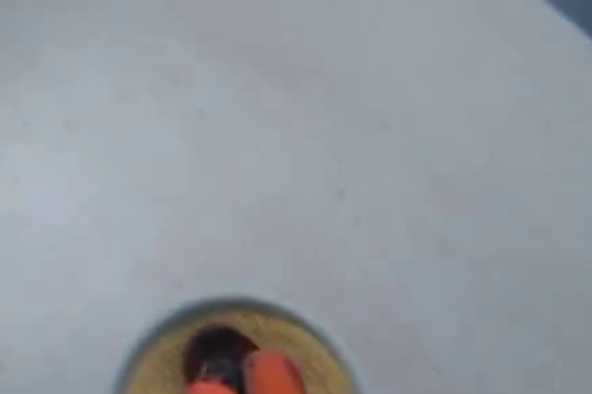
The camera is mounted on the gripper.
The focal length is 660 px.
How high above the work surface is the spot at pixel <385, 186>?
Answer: approx. 0.0cm
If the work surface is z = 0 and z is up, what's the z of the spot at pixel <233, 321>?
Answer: approx. 4.9cm
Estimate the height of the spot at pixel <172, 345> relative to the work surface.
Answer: approx. 4.9cm
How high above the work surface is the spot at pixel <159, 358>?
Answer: approx. 4.9cm
